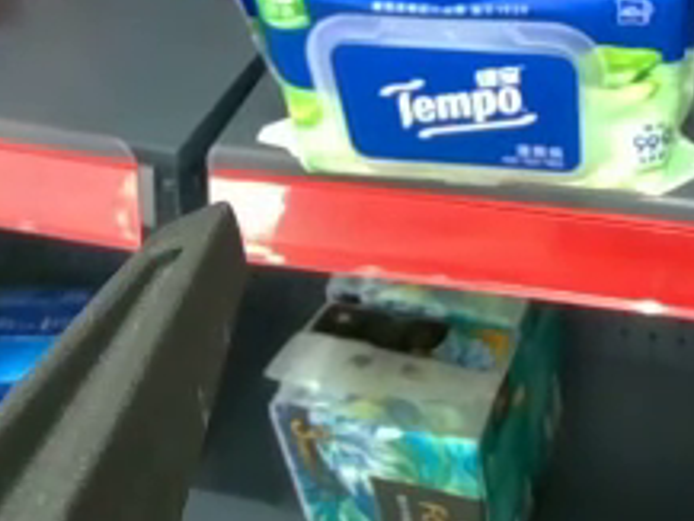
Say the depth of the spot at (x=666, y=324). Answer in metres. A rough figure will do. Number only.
0.84
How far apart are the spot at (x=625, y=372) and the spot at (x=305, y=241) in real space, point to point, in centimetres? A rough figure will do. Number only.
48
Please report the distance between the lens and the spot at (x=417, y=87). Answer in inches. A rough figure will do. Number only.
16
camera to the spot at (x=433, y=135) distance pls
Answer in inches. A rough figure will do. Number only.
16
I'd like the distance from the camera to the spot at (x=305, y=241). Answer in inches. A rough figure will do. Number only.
18
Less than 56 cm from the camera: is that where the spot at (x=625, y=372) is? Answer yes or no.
no
